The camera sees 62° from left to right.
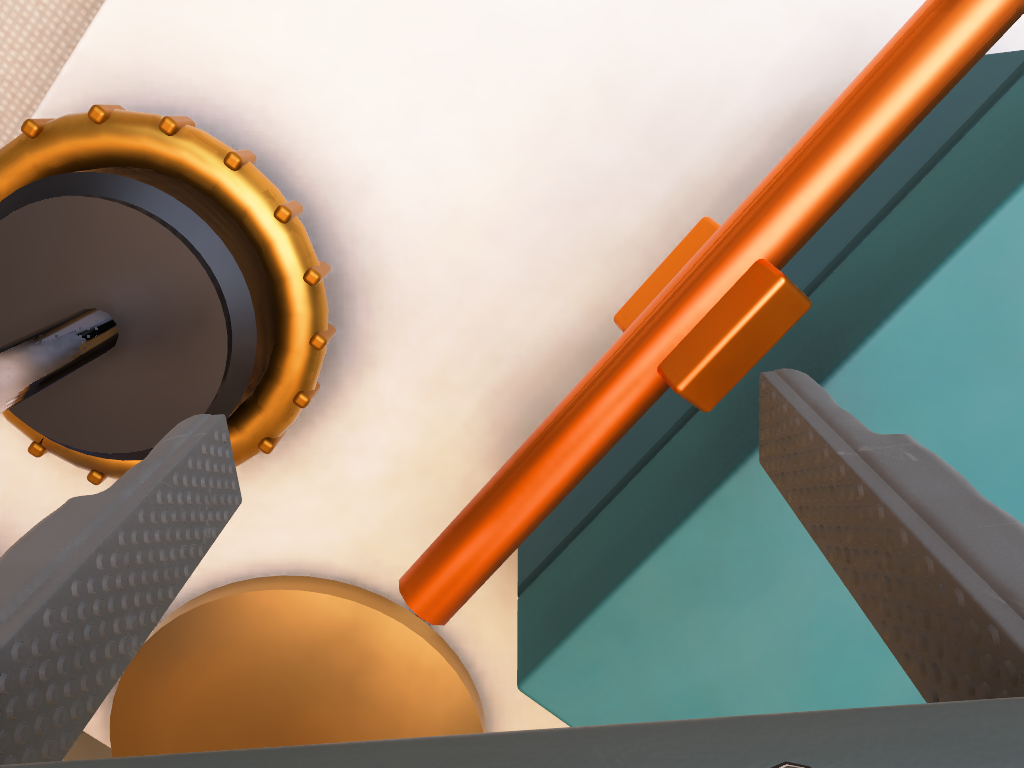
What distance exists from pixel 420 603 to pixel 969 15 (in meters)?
0.208

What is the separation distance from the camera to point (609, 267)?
345 mm

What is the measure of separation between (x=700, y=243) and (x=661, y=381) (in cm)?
4.0

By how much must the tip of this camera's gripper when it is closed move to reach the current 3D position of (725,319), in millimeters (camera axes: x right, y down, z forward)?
(59, -30, 7)

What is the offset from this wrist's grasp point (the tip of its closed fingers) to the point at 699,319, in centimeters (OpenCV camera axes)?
(5.3, -3.0, 1.3)

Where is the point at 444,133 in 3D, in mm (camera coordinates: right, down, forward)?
(-26, -98, 329)

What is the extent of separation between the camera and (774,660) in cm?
24.9

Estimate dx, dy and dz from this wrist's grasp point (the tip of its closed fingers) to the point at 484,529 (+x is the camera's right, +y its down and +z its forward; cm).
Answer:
(-0.4, 2.8, 3.3)

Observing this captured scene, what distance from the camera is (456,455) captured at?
371mm

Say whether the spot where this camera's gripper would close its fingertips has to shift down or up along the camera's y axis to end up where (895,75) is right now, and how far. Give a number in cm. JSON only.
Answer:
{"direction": "up", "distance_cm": 8.7}

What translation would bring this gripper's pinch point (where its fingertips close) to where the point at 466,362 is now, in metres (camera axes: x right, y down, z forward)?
(-0.015, -0.022, 0.150)

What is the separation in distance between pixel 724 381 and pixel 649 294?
3.5cm

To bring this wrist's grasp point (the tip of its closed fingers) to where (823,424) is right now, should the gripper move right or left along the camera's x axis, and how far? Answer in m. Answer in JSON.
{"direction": "right", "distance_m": 0.066}

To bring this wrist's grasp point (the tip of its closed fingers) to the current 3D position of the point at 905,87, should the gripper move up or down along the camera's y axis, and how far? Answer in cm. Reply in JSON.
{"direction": "up", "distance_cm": 8.4}

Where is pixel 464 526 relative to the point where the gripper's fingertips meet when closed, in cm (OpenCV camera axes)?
(-0.9, 2.8, 3.6)

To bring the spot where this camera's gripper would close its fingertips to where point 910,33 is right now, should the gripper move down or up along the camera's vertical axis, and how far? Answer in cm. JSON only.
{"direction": "up", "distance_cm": 9.8}

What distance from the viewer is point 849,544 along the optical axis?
0.495 feet

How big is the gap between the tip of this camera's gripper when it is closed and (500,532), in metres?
0.043

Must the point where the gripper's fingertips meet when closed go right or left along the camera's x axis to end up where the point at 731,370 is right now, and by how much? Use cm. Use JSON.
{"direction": "right", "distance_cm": 6.1}

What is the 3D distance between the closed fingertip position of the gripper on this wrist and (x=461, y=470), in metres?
0.168
